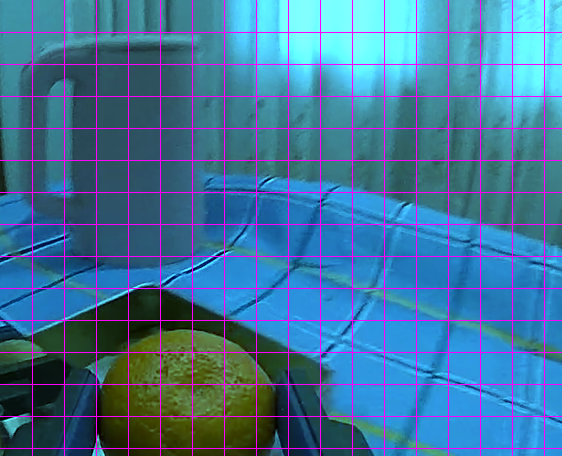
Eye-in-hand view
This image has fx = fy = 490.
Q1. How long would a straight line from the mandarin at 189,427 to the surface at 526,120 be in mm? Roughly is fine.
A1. 1930

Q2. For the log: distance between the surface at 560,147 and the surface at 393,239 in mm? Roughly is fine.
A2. 1817

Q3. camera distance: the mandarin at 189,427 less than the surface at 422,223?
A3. yes

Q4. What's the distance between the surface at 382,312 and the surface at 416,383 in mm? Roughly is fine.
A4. 92

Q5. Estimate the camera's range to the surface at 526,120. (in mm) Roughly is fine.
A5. 1691

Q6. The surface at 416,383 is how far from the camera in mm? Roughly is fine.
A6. 316

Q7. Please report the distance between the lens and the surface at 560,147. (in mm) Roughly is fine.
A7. 1835

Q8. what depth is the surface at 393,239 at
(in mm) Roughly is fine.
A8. 452

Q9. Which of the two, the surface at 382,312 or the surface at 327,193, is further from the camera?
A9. surface at 327,193

